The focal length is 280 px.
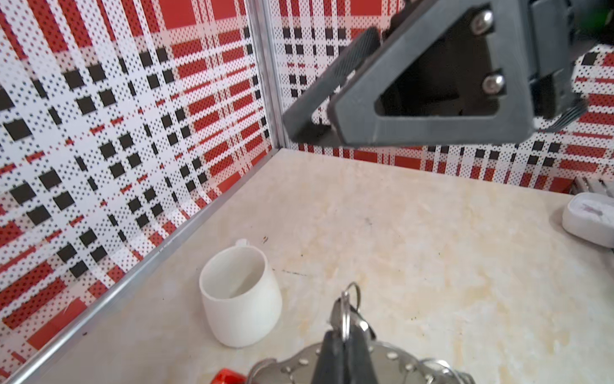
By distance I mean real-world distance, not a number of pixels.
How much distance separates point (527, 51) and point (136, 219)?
0.60m

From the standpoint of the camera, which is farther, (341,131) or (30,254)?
(30,254)

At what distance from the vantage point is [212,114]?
0.65 metres

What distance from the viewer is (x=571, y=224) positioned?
1.423ft

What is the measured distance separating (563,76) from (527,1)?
0.03 meters

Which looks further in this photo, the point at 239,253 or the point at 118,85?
the point at 118,85

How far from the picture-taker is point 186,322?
425mm

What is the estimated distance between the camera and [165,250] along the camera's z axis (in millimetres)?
552

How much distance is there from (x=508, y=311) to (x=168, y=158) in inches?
24.20

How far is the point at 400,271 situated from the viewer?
434mm

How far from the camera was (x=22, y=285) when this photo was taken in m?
0.43

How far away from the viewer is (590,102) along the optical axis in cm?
47.5

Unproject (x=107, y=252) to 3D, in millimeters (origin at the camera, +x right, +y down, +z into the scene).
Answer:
(-323, 93, 522)

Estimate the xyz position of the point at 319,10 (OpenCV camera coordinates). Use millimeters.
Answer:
(31, -374, 620)

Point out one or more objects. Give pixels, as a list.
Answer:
- white cup (239, 297)

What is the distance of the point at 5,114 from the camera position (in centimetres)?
37.7

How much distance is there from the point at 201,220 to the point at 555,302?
61.6 cm
